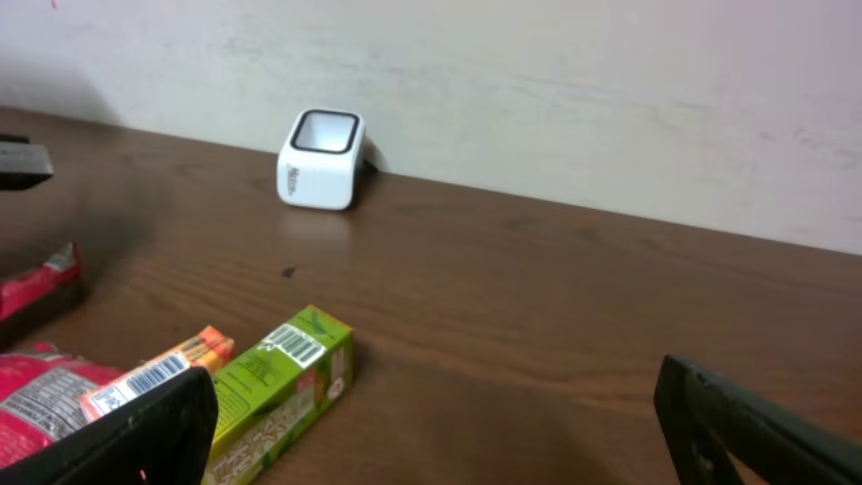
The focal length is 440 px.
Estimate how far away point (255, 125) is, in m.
0.62
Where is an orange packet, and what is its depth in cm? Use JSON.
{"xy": [205, 350], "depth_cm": 24.1}
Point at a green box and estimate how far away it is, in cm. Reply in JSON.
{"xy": [283, 383], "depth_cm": 22.1}
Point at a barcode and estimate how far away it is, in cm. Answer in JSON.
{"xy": [169, 363], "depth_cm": 23.0}
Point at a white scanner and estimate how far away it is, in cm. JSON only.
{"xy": [321, 152], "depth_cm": 48.4}
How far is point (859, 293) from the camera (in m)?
0.46
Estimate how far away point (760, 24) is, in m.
0.44
